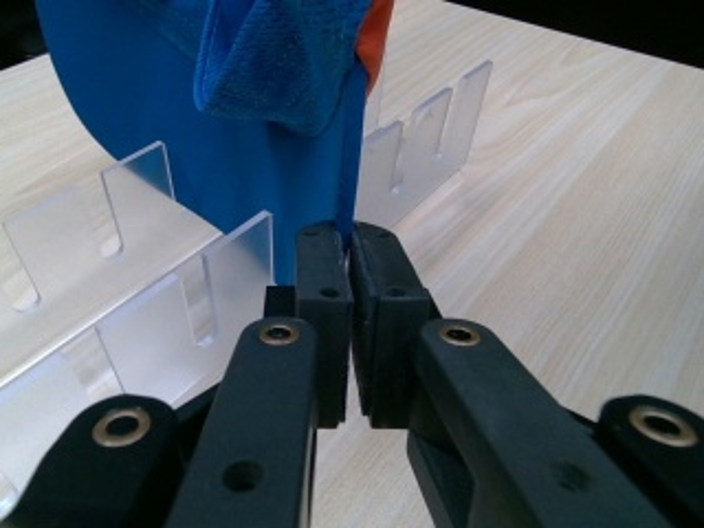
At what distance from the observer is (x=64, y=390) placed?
132 mm

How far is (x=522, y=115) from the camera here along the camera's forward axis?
33.6 cm

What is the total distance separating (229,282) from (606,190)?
22.6 centimetres

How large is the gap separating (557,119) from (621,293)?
15.0 cm

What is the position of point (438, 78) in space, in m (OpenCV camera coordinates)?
(0.066, -0.143, 0.371)

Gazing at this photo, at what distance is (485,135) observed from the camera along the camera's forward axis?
31.8 centimetres

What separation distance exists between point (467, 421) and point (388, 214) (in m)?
0.187

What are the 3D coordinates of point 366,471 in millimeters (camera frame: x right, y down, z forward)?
(5, 74, 172)

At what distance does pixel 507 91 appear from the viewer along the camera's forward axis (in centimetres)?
35.7

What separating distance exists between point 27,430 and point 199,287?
6.4 centimetres

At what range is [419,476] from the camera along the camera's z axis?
83 mm

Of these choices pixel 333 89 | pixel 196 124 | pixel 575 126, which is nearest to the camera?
pixel 333 89

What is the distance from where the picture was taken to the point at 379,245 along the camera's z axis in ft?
0.348

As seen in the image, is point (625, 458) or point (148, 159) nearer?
point (625, 458)

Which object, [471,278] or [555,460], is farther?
[471,278]

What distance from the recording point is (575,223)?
10.36 inches

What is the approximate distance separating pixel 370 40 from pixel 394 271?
0.182ft

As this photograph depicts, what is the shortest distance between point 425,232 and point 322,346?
7.07 inches

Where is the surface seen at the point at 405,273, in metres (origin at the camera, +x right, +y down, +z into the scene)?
(0.010, 0.002, 0.093)

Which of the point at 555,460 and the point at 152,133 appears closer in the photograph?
the point at 555,460

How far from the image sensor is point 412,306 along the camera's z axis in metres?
0.085

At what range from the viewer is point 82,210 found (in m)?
0.182

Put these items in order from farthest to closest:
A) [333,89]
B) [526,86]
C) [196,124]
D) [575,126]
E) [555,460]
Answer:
[526,86]
[575,126]
[196,124]
[333,89]
[555,460]
